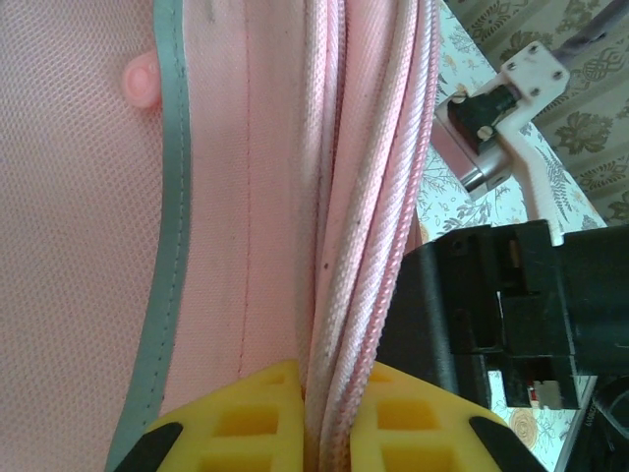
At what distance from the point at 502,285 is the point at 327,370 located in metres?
0.089

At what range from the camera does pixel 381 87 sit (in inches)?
2.47

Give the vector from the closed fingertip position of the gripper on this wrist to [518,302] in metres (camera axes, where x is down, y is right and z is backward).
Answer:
(-0.014, 0.062, -0.027)

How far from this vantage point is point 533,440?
36.6cm

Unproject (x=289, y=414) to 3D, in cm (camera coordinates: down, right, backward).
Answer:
(3.1, -0.5, -6.6)

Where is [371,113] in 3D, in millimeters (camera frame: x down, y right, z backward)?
(-20, 9, -63)

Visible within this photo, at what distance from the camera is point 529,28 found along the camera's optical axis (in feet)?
1.700

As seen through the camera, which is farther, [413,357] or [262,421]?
[413,357]

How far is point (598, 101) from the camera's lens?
51.0 cm

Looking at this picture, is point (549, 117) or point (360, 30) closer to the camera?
point (360, 30)

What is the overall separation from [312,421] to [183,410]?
0.024 m

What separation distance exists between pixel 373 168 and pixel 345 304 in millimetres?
22

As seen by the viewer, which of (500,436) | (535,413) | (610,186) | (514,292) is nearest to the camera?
(500,436)

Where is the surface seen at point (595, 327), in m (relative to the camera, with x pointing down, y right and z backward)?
(0.031, 0.094, -0.129)

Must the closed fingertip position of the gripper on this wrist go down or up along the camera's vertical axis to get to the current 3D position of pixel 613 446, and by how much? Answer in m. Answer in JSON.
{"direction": "down", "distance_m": 0.180}

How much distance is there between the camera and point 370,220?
63 millimetres

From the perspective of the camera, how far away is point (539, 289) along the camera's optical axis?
0.387 feet

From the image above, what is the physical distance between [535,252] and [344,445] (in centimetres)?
9.1

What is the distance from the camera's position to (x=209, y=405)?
6.9 centimetres

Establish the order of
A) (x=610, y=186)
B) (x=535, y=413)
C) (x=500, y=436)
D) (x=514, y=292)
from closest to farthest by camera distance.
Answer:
(x=500, y=436)
(x=514, y=292)
(x=535, y=413)
(x=610, y=186)

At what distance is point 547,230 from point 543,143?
49.8cm

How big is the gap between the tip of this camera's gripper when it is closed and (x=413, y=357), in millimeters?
52

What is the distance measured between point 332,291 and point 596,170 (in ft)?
2.130

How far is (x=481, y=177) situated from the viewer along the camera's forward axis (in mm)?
167

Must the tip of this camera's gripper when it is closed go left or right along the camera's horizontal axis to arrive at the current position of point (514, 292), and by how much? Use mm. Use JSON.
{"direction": "right", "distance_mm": 63}

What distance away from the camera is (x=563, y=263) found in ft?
0.450
